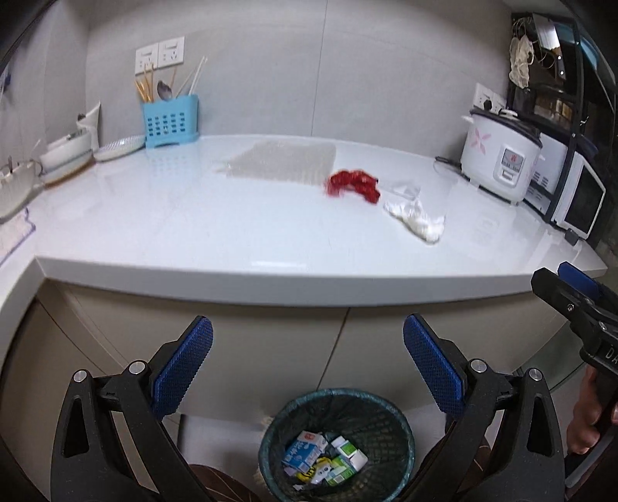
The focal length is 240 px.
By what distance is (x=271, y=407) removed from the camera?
48.0cm

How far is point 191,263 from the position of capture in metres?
0.18

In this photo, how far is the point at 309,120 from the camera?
585mm

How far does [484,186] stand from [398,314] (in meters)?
0.48

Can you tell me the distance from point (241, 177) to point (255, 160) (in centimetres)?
8.7

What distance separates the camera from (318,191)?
31.2cm

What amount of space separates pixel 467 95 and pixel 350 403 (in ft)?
3.06

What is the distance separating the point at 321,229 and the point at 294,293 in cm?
7.6

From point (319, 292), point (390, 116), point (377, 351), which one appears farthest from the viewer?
point (390, 116)

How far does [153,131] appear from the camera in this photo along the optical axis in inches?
18.86

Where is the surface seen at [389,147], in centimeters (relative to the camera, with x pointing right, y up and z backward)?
(25.2, 32.3, -63.8)

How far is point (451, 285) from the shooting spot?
210 mm

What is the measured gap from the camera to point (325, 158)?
45.0 cm

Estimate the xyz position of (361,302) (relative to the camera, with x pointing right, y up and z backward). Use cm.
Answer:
(5.0, -4.4, -21.1)

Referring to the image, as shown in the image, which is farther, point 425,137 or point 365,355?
point 425,137

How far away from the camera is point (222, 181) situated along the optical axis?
31.9 cm

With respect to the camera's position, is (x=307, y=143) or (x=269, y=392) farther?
(x=307, y=143)

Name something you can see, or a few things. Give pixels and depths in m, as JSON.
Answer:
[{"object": "white glossy desk", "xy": [193, 216], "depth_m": 0.239}]
